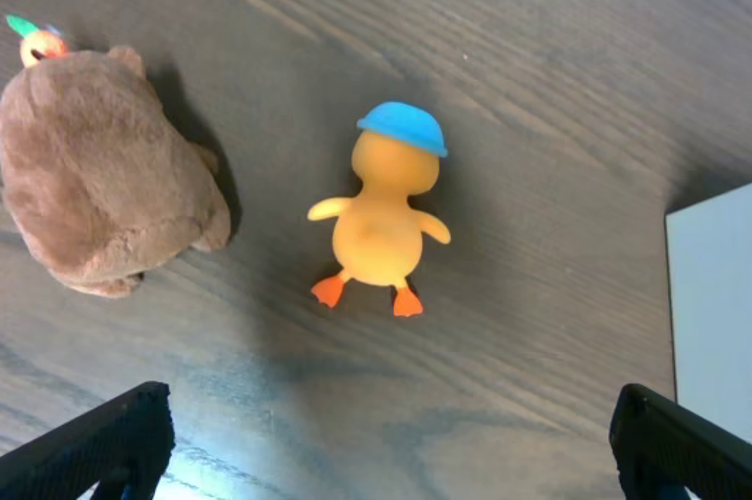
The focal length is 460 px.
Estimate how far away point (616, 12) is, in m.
0.371
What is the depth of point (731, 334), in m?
0.263
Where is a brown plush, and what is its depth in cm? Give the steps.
Pixel: (113, 195)
Edges: (48, 58), (153, 266)
Span in pixels = √((153 - 48)² + (266 - 58)²) = 233 px
Actual span ≈ 9.6 cm
Depth = focal length · actual span / span in pixels = 460 · 9.6 / 233 = 19.0 cm
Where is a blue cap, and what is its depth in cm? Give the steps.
Pixel: (400, 121)
Edges: (370, 111), (442, 137)
Span in pixels = √((442 - 370)² + (137 - 111)²) = 77 px
Actual span ≈ 4.2 cm
Depth = focal length · actual span / span in pixels = 460 · 4.2 / 77 = 25.1 cm
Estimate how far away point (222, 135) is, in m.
0.277
